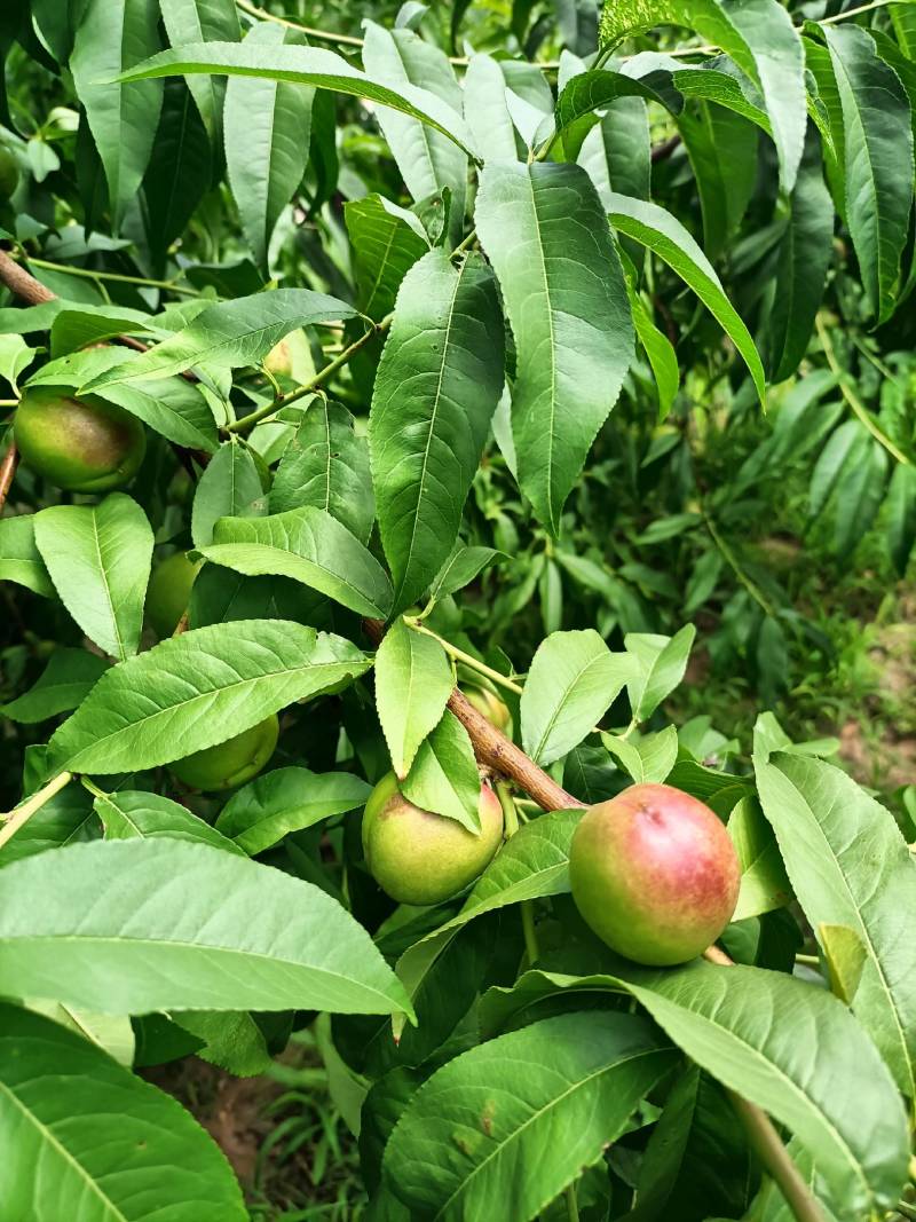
Query: Which is closer to the camera if you compare the green leaf at pixel [555, 316] and the thin twig at pixel [109, 276]?
A. the thin twig
B. the green leaf
Result: B. the green leaf
Query: What's the camera's distance to the unripe green fruit at pixel [654, 874]?
A. 61.8 centimeters
B. 37.5 centimeters
Result: B. 37.5 centimeters
Query: Is the brown woody branch at pixel [497, 747] more distant from the camera than 20 centimeters?
A. No
B. Yes
Result: B. Yes
Query: Kindly provide the distance between the brown woody branch at pixel [497, 747] and the unripe green fruit at pixel [654, 874].
A. 15.8 centimeters
B. 6.0 centimeters
C. 9.8 centimeters
D. 25.7 centimeters
Result: C. 9.8 centimeters
Query: Given 20 centimeters, is the point at [569, 699] nearer the camera than that?
A. Yes
B. No
Result: B. No
Query: How far does the camera sit from the point at [670, 865]?
A. 37.8 centimeters
B. 74.3 centimeters
Result: A. 37.8 centimeters
